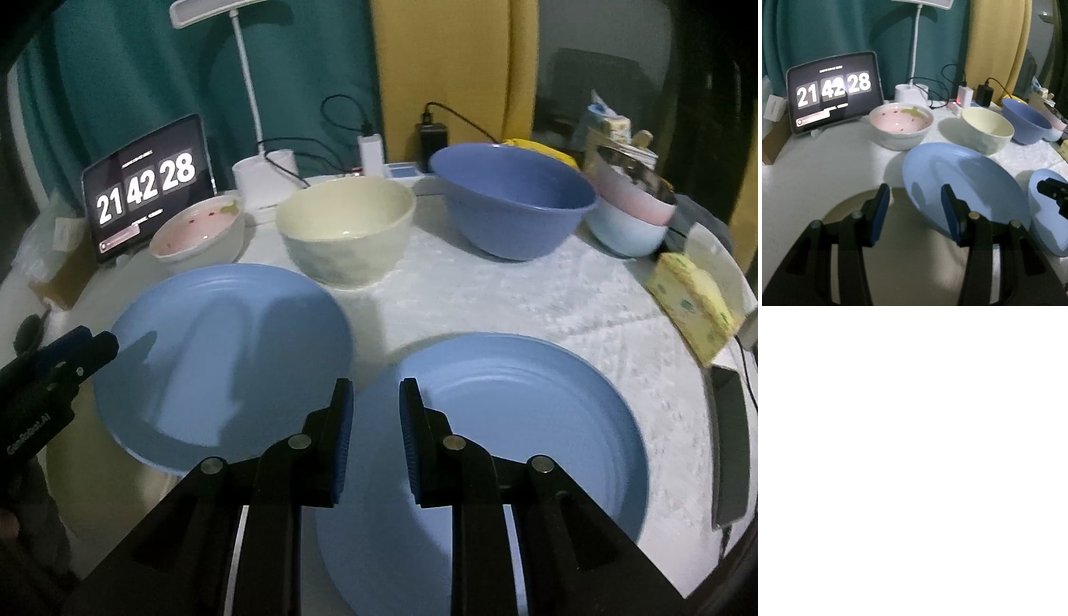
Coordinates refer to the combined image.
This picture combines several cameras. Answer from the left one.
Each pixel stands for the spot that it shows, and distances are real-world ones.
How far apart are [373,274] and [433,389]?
0.352 feet

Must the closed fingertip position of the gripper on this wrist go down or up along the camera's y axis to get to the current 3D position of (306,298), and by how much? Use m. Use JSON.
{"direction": "up", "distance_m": 0.045}

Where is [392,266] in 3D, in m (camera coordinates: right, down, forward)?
(0.014, -0.036, 0.248)

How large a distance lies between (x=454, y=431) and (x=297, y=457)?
4.35 inches

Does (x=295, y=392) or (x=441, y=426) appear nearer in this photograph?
(x=441, y=426)

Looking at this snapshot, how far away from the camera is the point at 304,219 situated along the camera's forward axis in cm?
26.2

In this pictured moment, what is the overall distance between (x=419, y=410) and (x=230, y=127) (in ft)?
1.566

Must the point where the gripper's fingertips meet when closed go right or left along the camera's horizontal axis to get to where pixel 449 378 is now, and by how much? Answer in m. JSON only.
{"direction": "right", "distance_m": 0.044}

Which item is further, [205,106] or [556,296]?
[205,106]

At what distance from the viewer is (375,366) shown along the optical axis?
198mm

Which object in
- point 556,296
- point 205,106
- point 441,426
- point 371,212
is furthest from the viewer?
point 205,106

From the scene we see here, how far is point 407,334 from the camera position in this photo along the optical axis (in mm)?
215

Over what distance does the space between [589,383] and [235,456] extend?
0.223 m

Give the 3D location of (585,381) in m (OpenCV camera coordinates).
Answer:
(0.135, 0.047, 0.148)

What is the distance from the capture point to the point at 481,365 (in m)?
0.172

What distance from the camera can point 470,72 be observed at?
0.276 m

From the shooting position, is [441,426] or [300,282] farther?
[300,282]

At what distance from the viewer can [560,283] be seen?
0.766 ft

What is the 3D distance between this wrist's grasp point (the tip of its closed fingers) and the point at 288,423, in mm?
65

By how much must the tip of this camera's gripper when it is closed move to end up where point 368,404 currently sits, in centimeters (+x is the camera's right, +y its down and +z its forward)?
(-0.5, 1.6, 2.4)

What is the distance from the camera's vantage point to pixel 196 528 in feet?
0.135

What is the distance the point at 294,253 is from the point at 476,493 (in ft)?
0.670

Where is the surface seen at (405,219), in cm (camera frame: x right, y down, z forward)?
(2.3, -6.6, 20.7)

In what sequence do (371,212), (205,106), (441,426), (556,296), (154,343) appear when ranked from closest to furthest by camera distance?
(441,426) < (154,343) < (556,296) < (371,212) < (205,106)

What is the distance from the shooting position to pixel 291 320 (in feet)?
0.708

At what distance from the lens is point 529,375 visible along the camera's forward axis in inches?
6.55

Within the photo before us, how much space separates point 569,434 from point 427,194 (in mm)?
323
